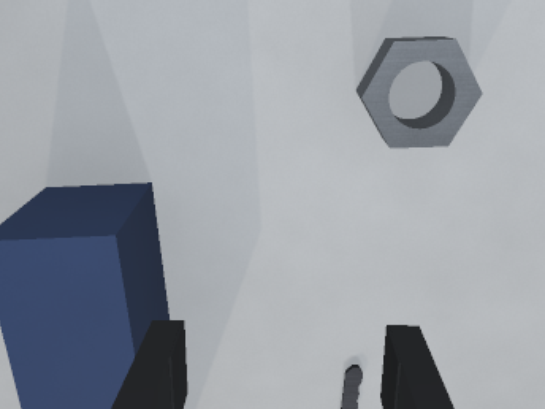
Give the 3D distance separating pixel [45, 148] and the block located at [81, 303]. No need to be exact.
roughly 67 millimetres

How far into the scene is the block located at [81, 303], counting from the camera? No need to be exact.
177 millimetres.

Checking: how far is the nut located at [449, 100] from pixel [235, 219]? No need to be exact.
approx 83 millimetres

